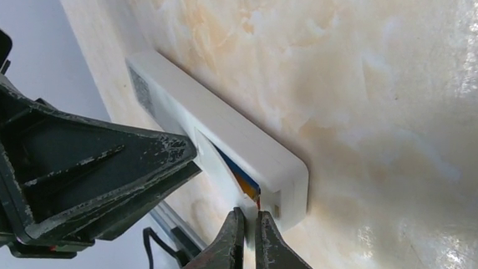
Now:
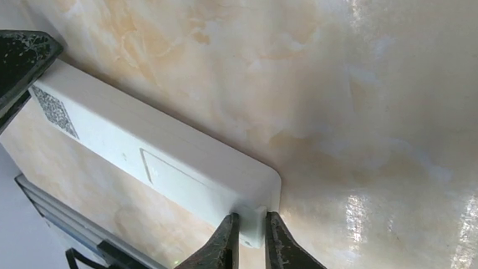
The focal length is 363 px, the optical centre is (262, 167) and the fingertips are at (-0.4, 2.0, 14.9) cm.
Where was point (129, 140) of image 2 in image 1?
[189, 121]
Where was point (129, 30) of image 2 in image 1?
[198, 23]
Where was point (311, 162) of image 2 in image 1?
[334, 154]
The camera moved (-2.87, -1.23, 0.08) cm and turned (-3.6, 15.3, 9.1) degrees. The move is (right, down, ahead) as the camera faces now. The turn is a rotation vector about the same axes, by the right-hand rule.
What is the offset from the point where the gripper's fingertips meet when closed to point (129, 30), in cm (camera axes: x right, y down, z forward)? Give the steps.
Match in image 1: (198, 23)
Lens distortion: small
Corrected for the turn = (198, 23) rotated by (3.6, -15.3, -9.1) degrees = (59, 2)
Parallax in x = 59 − 129 = -70 px
Pixels from centre = 59 − 262 = -203 px
Depth = (focal length × move right − pixels from centre × move ahead) ÷ parallax = (363 × (-2.87) − (-203) × 0.08) ÷ (-70) = (-1041.81 − (-16.24)) ÷ (-70) = -1025.57 ÷ (-70) = 14.7 cm
Right of the camera = (x − centre x) × depth ÷ focal length = (129 − 262) × 14.7 ÷ 363 = -5.4 cm
Down from the camera = (y − centre y) × depth ÷ focal length = (30 − 167) × 14.7 ÷ 363 = -5.5 cm
Offset = (right, down, depth) − fingertips = (-5.4, -5.5, 14.7) − (-0.4, 2.0, 14.9) = (-5.0, -7.5, -0.2) cm
Between the fingers? no
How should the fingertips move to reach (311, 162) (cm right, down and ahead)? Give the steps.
Match in image 1: (334, 154)
Lens distortion: small
Corrected for the turn = (334, 154) rotated by (3.6, -15.3, -9.1) degrees = (232, 128)
Parallax in x = 232 − 311 = -79 px
Pixels from centre = 232 − 262 = -30 px
Depth = (focal length × move right − pixels from centre × move ahead) ÷ parallax = (363 × (-2.87) − (-30) × 0.08) ÷ (-79) = (-1041.81 − (-2.4)) ÷ (-79) = -1039.41 ÷ (-79) = 13.2 cm
Right of the camera = (x − centre x) × depth ÷ focal length = (311 − 262) × 13.2 ÷ 363 = 1.8 cm
Down from the camera = (y − centre y) × depth ÷ focal length = (162 − 167) × 13.2 ÷ 363 = -0.2 cm
Offset = (right, down, depth) − fingertips = (1.8, -0.2, 13.2) − (-0.4, 2.0, 14.9) = (2.2, -2.2, -1.7) cm
Between the fingers? no
